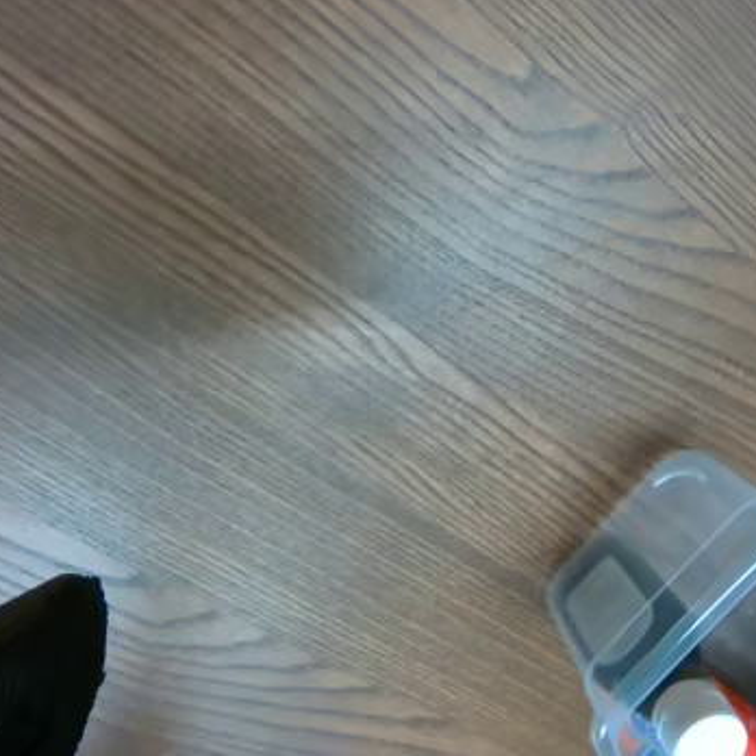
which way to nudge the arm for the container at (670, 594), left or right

right

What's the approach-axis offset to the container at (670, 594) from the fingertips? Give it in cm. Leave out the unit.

15.0

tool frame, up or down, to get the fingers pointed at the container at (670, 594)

down

